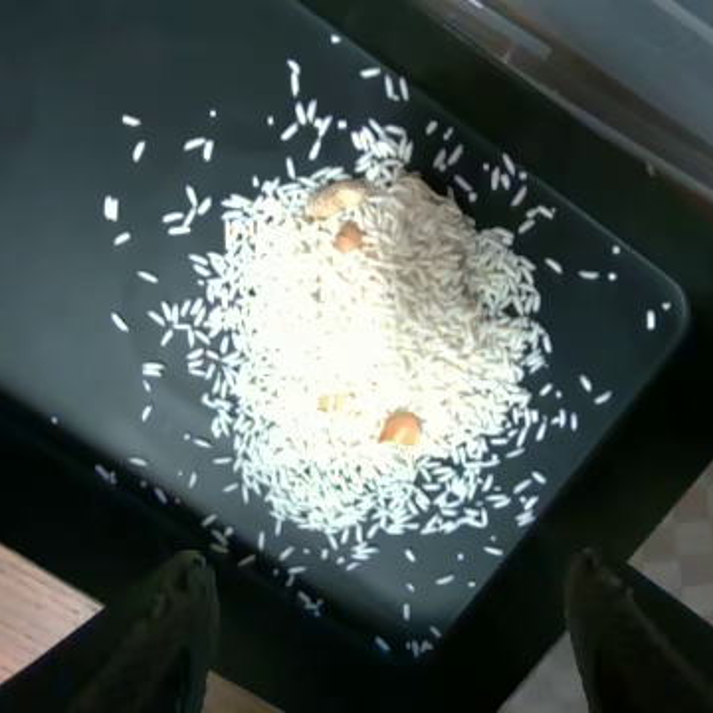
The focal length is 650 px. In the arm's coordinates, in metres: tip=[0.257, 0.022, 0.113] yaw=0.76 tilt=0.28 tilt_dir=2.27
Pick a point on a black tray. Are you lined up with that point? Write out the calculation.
Black tray: pixel (92, 533)
Where the gripper would land: (376, 399)
Gap right in the image: about -0.092 m
Gap up in the image: about -0.043 m
Image right, in the arm's axes = (cos(yaw), sin(yaw)) = (cos(0.76), sin(0.76)) = (0.725, 0.689)
Image up, in the arm's axes = (-sin(yaw), cos(yaw)) = (-0.689, 0.725)
Move = gap right * image right + gap up * image up = -0.092 * (0.725, 0.689) + (-0.043) * (-0.689, 0.725) = (-0.037, -0.095) m
Goal = tip + move = (0.257, 0.022) + (-0.037, -0.095) = (0.220, -0.073) m
Length of the move = sqrt((-0.037)^2 + (-0.095)^2) = 0.102 m
Lined up (within 0.02 m)? 0.102 >= 0.02, so no
